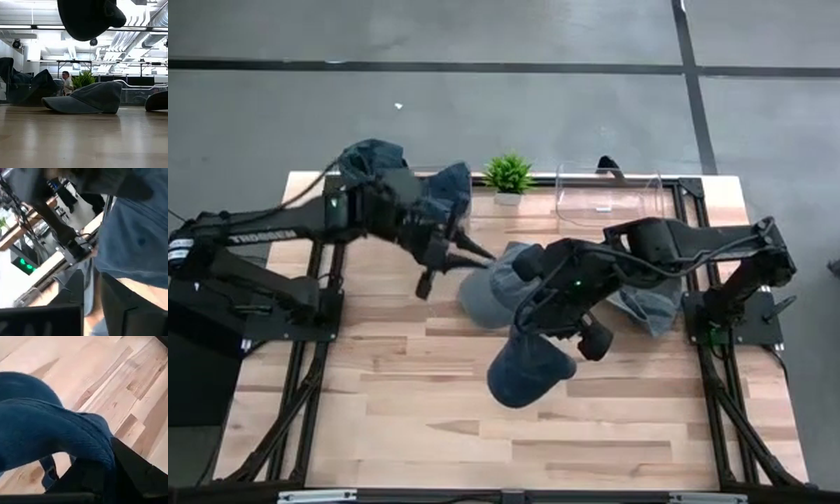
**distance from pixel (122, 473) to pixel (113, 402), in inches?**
About 16.5 inches

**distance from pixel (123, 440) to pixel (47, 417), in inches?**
About 15.3 inches

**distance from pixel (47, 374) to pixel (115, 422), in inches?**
About 6.8 inches

